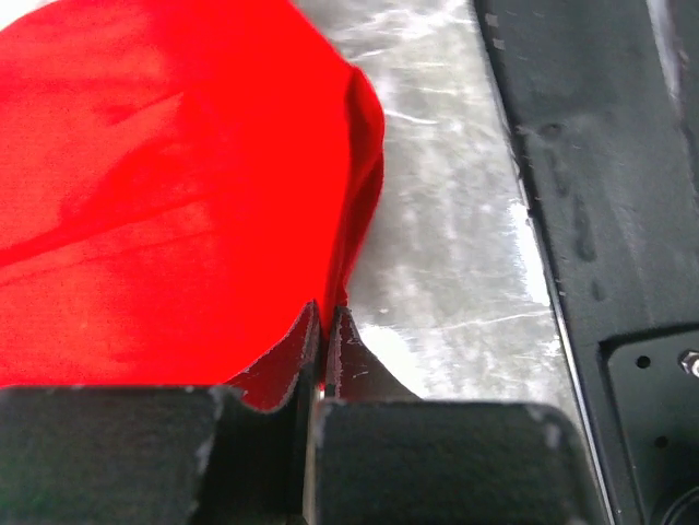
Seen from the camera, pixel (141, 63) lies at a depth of 22.0 centimeters.
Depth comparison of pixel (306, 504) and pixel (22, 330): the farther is pixel (22, 330).
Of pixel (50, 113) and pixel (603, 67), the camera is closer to pixel (603, 67).
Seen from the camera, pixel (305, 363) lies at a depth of 9.3 centimeters.
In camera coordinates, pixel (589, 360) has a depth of 20.8 centimeters.
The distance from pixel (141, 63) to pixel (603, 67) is 22.3 centimeters.
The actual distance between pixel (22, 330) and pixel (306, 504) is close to 26.1 centimeters.
